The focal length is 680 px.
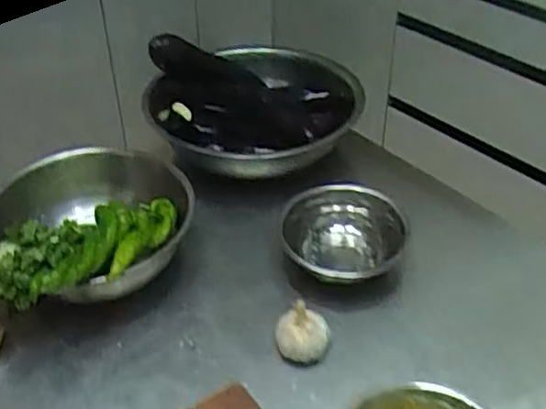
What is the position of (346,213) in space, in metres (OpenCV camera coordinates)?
(0.099, 0.012, 0.912)

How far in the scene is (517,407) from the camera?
0.702 meters

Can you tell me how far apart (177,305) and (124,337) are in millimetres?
76

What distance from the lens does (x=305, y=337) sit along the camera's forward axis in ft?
2.463

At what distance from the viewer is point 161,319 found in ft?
2.689

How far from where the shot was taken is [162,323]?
2.677 ft

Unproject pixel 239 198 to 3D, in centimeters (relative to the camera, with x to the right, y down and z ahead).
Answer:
(-4.8, -0.9, 99.4)

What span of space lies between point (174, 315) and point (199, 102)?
456 mm

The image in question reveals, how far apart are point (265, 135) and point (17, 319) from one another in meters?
0.468

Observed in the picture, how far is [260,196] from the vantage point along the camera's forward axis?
3.233 ft

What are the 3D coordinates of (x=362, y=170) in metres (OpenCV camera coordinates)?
(0.152, -0.058, 1.143)

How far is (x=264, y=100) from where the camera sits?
1.102 m

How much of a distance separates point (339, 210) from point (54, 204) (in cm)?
37.5

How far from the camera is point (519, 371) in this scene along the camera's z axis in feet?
2.571

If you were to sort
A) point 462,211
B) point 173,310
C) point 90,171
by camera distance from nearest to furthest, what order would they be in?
point 173,310 < point 90,171 < point 462,211

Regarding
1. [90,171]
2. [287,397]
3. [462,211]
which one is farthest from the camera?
[462,211]

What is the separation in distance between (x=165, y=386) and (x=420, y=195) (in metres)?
0.572

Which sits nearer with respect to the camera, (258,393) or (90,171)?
(258,393)

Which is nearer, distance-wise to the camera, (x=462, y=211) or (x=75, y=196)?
(x=75, y=196)

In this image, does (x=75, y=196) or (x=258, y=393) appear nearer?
(x=258, y=393)

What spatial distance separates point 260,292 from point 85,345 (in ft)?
0.707

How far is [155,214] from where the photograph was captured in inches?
35.07

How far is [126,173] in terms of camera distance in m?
0.981
